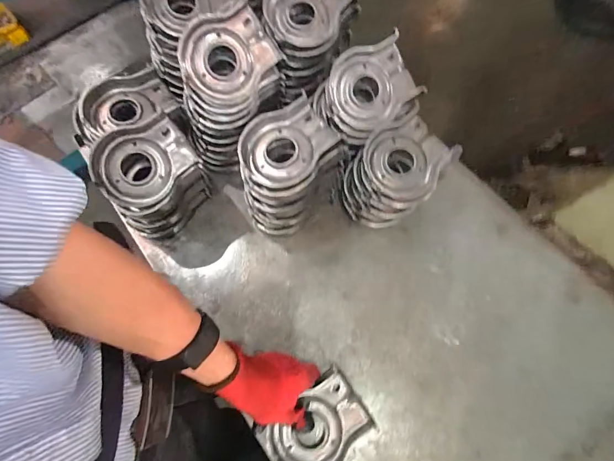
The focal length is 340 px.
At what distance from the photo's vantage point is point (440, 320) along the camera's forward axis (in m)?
0.475

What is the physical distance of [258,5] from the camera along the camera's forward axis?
510 mm

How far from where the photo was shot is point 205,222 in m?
0.541

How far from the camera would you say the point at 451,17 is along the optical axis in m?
1.701

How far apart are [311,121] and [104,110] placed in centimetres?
29.4

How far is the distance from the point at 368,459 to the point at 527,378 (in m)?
0.231

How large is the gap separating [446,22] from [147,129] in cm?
182.3

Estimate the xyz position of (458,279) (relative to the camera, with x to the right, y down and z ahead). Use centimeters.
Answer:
(22.2, 7.2, 49.7)

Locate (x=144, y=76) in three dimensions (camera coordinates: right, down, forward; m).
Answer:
(-0.237, -0.225, 0.492)

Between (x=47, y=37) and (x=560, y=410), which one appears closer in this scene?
(x=560, y=410)

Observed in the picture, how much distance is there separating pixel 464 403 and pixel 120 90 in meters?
0.637

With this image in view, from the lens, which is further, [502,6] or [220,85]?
[502,6]

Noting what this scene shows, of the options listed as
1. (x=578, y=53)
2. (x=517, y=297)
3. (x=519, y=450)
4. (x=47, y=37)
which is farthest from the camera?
(x=47, y=37)

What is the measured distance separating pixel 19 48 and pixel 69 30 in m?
0.241

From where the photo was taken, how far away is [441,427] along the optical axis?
429 millimetres

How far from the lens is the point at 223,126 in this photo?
472 millimetres

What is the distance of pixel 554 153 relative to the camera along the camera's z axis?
4.164 feet

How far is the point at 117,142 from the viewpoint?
439 millimetres

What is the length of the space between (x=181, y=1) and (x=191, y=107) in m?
0.160

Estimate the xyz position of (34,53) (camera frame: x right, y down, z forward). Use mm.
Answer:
(-1193, -773, 1479)

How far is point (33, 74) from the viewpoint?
143.9 cm

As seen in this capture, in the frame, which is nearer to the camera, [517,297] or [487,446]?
[487,446]

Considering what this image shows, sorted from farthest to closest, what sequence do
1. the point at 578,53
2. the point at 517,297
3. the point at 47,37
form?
the point at 47,37, the point at 578,53, the point at 517,297
